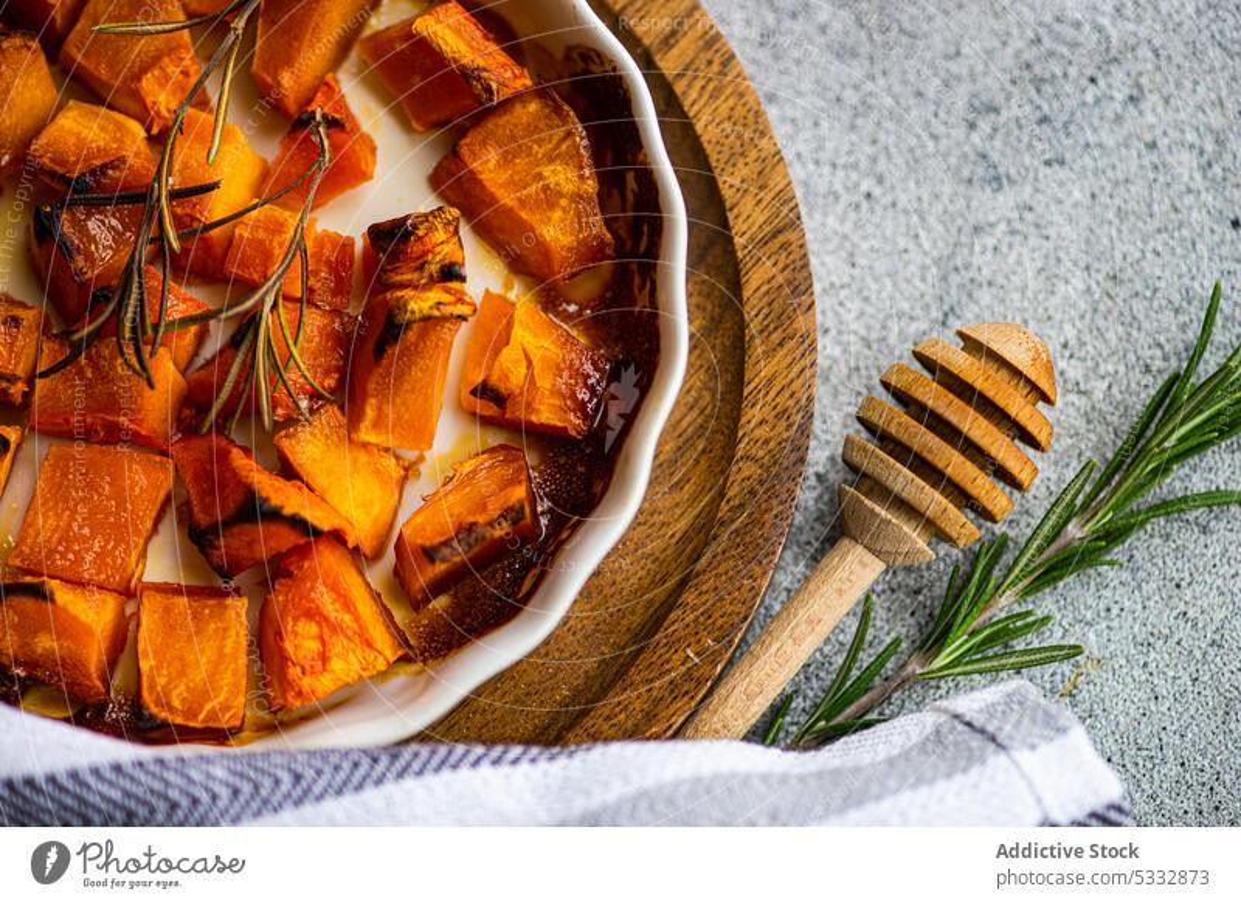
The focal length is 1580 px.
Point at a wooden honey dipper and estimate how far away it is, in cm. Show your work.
Pixel: (905, 494)
Edges: (709, 736), (1035, 335)
Size in pixels = √((1035 − 709)² + (736 − 335)²) = 517 px
True size ≈ 9.6 cm
Distance from the camera = focal length × true size / size in pixels = 1580 × 9.6 / 517 = 29.3 cm
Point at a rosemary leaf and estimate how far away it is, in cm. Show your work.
Pixel: (1005, 661)
Edges: (917, 678), (1085, 649)
Size in pixels = √((1085 − 917)² + (678 − 649)²) = 170 px
True size ≈ 3.2 cm
Distance from the camera = focal length × true size / size in pixels = 1580 × 3.2 / 170 = 29.7 cm
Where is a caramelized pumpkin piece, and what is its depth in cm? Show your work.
Pixel: (407, 329)
Edges: (388, 447), (432, 211)
Size in pixels = √((432 − 388)² + (447 − 211)²) = 240 px
True size ≈ 4.2 cm
Distance from the camera = focal length × true size / size in pixels = 1580 × 4.2 / 240 = 27.6 cm
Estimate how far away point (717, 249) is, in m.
0.300
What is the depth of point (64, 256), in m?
0.274
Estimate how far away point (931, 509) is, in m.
0.295
